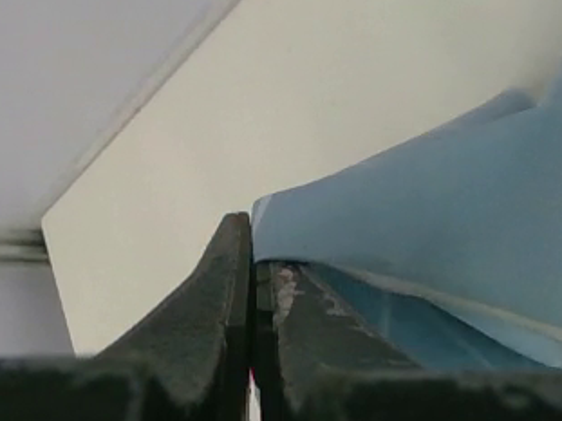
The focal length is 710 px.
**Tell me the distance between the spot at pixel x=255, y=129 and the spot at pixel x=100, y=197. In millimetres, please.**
I get 220 mm.

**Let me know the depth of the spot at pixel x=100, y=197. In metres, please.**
Approximately 0.725 m.

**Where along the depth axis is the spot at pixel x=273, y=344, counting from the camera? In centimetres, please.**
8.5 cm from the camera.

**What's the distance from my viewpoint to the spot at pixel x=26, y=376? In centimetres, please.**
3.5 cm from the camera.

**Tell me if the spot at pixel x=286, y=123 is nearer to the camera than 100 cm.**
yep

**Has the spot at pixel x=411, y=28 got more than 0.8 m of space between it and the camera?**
nope

